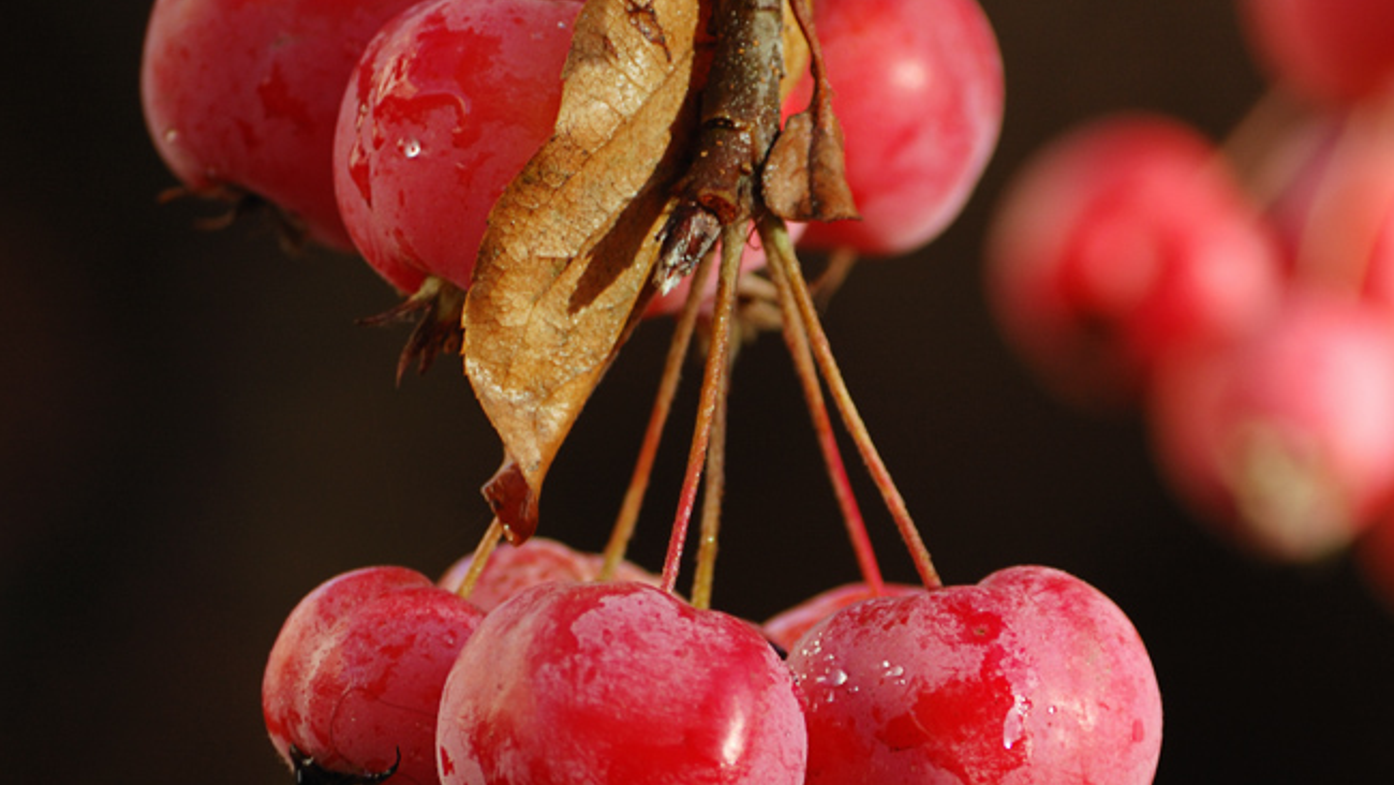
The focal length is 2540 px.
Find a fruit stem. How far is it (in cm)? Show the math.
Pixel: (843, 400)
Opposite edges: (766, 215), (933, 588)
Apparent size = sqrt((933 - 766)^2 + (588 - 215)^2) = 409 px
True size ≈ 2.6 cm
Distance = focal length * true size / apparent size = 2540 * 2.6 / 409 = 16.1 cm
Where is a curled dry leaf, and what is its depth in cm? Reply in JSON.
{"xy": [592, 204], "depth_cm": 15.4}
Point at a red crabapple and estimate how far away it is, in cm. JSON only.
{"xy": [976, 743], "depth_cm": 16.0}
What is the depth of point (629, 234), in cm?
15.6
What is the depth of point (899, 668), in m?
0.161
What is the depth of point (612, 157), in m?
0.154
